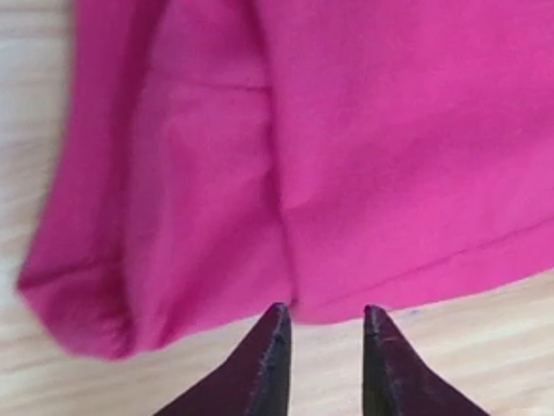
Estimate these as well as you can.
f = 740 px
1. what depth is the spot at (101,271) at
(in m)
About 0.232 m from the camera.
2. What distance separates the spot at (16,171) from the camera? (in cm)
Roughly 22.1 cm.
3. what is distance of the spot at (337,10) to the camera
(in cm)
21.1 cm, roughly.
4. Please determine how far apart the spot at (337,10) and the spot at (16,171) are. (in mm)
Just about 104 mm.
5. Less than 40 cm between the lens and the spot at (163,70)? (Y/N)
Y.
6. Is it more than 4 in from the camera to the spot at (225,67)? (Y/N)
Y.
